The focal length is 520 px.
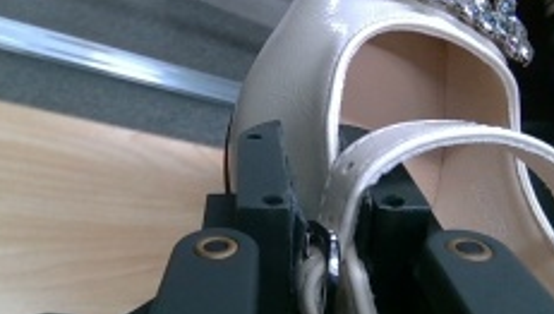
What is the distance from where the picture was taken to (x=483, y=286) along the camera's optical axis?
0.068 metres

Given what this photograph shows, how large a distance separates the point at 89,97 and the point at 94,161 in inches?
34.12

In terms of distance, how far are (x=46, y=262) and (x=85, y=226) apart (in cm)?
3.7

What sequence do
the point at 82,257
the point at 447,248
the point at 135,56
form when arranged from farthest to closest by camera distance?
the point at 135,56
the point at 82,257
the point at 447,248

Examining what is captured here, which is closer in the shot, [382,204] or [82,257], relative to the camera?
[382,204]

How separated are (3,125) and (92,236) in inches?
4.03

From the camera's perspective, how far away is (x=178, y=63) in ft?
4.624

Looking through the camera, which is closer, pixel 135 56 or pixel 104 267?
pixel 104 267

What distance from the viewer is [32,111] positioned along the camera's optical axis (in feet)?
1.256

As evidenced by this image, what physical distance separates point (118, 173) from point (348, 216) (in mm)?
332

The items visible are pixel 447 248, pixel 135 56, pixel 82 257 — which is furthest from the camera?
pixel 135 56

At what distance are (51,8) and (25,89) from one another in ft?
0.907

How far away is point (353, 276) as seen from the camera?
0.085 meters

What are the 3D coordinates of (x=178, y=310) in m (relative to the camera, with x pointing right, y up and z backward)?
(-0.012, -0.019, -0.062)

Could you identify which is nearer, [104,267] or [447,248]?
[447,248]

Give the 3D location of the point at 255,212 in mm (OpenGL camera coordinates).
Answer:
(-4, -9, -83)

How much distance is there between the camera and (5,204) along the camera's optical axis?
1.108ft

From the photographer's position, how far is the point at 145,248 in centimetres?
37.6

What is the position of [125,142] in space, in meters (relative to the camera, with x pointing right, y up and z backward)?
(-0.121, 0.011, -0.411)

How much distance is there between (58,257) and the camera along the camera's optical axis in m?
0.339

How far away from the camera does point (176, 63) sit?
4.602 feet

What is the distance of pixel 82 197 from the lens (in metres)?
0.369

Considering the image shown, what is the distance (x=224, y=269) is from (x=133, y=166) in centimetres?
35.1
